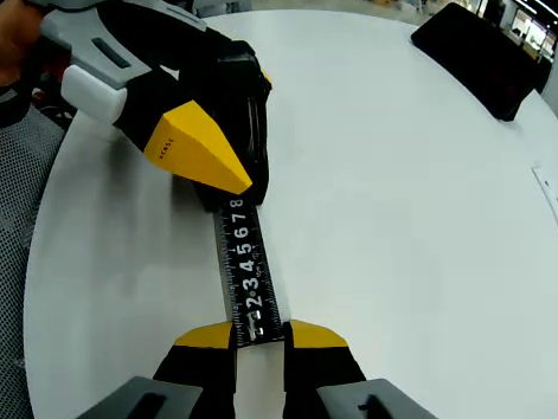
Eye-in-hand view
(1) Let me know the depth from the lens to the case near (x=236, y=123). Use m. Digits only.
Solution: 0.118
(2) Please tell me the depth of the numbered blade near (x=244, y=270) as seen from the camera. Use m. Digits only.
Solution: 0.119
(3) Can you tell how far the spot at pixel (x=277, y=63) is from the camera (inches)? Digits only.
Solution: 10.4
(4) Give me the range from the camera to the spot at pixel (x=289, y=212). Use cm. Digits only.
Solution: 16.7
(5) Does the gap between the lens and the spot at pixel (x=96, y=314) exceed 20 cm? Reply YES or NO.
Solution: NO
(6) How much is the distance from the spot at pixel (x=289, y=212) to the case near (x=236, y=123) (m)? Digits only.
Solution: 0.072
